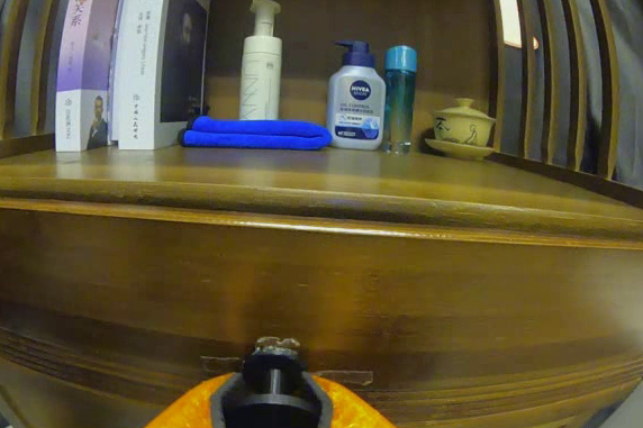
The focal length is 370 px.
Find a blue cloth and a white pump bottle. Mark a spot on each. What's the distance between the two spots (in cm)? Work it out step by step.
Blue cloth: at (269, 134), depth: about 32.9 cm
White pump bottle: at (259, 47), depth: about 34.7 cm
Offset in the image plane: about 12.4 cm
Depth offset = 34.7 - 32.9 = 1.8 cm
Distance = sqrt(offset in the image plane^2 + depth offset^2) = sqrt(12.4^2 + 1.8^2) = 12.5 cm
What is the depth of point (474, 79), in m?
0.426
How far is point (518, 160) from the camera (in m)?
0.370
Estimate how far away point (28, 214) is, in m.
0.150
